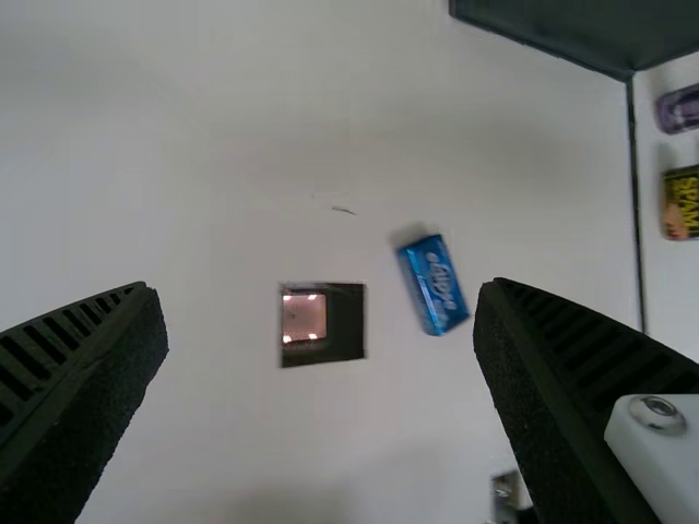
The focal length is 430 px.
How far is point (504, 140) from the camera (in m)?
0.418
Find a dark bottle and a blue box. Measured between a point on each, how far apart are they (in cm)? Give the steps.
Dark bottle: pixel (678, 106), depth ≈ 50.9 cm
Blue box: pixel (426, 262), depth ≈ 33.4 cm
Gap in the image plane ≈ 38.4 cm
Depth gap = 50.9 - 33.4 = 17.5 cm
Total distance = sqrt(gap in the image plane^2 + depth gap^2) = sqrt(38.4^2 + 17.5^2) = 42.2 cm
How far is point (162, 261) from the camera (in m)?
0.267
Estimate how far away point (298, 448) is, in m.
0.304
